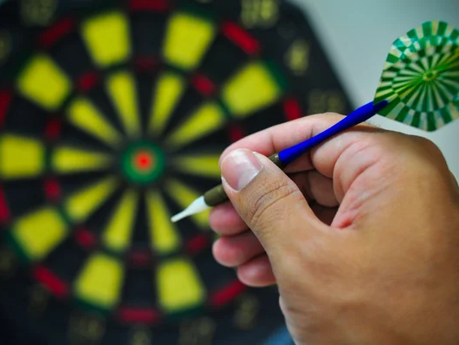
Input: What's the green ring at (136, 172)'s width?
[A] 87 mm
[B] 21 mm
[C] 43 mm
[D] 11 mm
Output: [C]
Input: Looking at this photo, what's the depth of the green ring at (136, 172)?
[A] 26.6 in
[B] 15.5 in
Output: [A]
